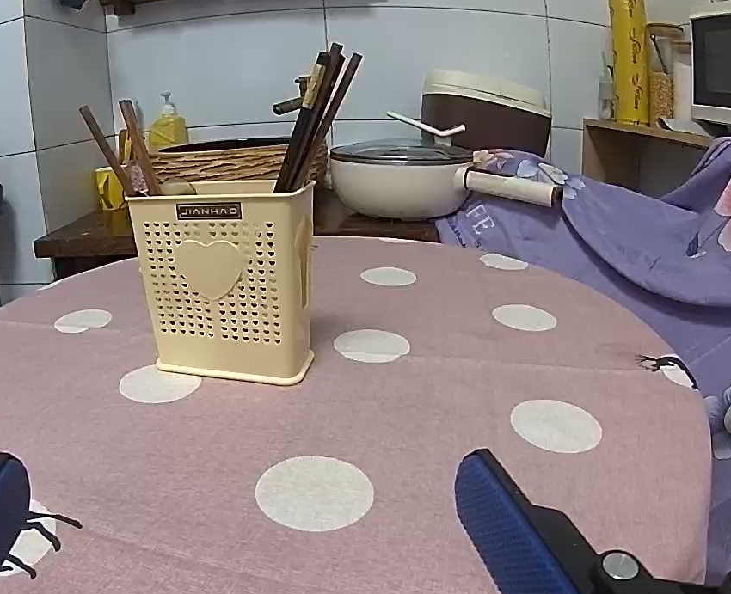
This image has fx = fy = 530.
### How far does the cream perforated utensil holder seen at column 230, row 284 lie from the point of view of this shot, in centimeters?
40.1

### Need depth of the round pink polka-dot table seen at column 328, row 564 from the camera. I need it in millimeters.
250

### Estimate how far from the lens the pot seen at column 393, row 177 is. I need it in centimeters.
92.6

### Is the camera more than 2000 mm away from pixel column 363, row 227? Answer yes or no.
No

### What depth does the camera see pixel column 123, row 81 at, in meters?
1.251

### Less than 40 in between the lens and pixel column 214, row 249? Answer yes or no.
Yes

